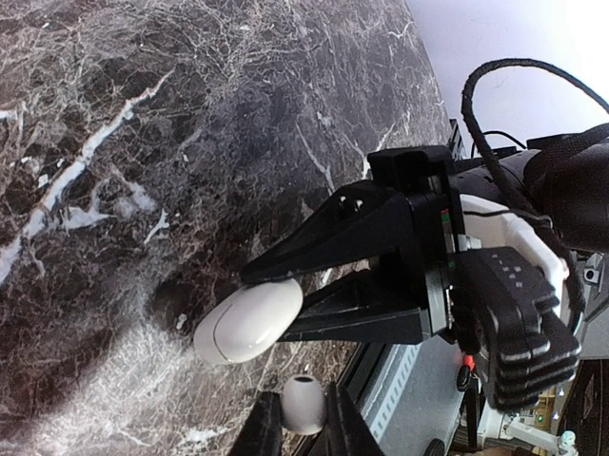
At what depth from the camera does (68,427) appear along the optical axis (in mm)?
95

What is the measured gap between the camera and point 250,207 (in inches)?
7.22

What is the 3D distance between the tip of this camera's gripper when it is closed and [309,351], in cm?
12.6

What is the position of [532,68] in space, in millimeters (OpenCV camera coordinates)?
(483, -329, 491)

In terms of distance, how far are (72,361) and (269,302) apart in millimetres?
88

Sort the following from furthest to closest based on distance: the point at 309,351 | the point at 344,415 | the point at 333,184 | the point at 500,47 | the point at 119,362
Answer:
the point at 500,47
the point at 333,184
the point at 309,351
the point at 119,362
the point at 344,415

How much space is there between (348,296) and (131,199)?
11.6 centimetres

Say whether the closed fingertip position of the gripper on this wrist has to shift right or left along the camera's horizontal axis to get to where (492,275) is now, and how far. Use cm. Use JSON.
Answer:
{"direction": "right", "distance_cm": 5.0}

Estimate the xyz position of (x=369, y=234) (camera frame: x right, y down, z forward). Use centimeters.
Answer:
(3.0, 0.2, 13.2)

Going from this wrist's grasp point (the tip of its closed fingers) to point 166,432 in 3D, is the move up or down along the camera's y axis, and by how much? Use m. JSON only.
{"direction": "down", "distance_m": 0.045}

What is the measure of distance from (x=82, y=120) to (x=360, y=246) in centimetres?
13.0

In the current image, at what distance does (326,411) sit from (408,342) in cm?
8.1

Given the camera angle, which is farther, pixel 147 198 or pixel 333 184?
pixel 333 184

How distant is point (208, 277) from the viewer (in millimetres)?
159

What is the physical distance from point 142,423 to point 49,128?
0.135 meters

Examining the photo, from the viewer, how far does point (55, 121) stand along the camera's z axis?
10.3cm

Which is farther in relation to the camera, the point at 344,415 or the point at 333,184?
the point at 333,184

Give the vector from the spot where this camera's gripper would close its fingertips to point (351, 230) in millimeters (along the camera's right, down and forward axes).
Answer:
(20, -54, 40)

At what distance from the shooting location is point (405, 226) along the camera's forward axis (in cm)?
12.9

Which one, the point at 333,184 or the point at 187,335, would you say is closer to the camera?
the point at 187,335

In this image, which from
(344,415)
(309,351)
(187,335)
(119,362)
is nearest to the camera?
(344,415)

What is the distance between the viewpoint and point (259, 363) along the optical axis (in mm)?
180

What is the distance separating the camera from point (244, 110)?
0.183 metres

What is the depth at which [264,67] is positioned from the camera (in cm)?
19.7

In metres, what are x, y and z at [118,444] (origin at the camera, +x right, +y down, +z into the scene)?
(-0.081, 0.097, 0.110)

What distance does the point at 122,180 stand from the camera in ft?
0.415

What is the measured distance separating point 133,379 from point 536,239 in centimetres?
16.5
